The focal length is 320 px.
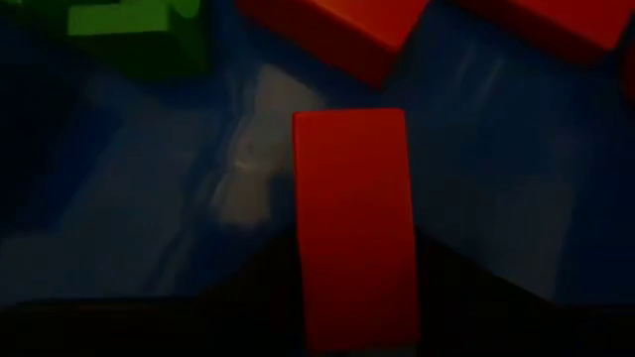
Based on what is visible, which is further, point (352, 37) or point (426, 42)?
point (426, 42)

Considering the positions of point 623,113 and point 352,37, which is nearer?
point 352,37

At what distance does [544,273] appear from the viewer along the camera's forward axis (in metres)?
0.113

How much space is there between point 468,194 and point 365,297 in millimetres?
61

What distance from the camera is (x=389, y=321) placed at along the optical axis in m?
0.077

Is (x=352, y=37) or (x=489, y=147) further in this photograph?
(x=489, y=147)

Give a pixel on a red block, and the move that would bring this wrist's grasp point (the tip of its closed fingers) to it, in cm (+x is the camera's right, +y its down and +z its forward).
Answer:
(353, 228), offset (-0.1, -0.6, -3.0)

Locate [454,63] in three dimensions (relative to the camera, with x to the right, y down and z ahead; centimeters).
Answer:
(5.3, -4.3, 12.0)

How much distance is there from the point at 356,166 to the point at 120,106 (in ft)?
0.299

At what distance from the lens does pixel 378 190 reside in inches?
3.18

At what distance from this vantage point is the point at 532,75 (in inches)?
4.72

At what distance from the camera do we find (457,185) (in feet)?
0.377

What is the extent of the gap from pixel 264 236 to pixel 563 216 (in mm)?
108

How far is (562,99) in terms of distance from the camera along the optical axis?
11.9 cm

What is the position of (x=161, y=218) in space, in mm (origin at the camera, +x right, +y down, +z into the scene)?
(-54, 14, 113)

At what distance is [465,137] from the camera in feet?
0.384

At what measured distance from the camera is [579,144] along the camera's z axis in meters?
0.117

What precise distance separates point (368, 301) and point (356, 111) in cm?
4.8
